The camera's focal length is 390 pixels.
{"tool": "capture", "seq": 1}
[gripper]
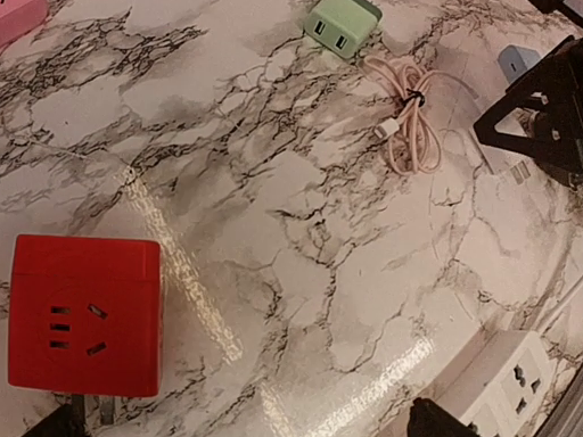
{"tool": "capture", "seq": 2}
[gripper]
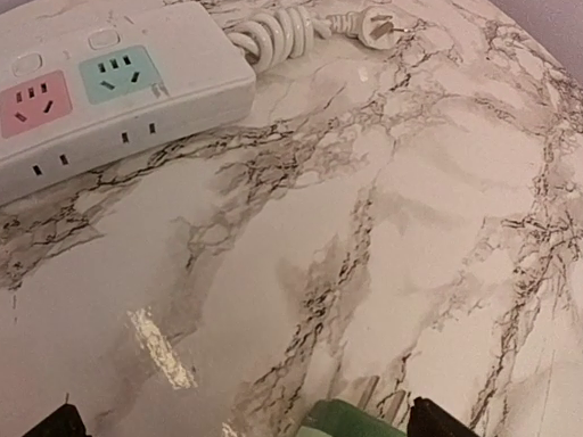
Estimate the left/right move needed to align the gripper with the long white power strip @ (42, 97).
9.3 centimeters to the left.
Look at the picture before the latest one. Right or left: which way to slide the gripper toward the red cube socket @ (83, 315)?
Left.
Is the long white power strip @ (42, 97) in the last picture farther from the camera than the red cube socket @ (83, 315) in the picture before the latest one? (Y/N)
Y.
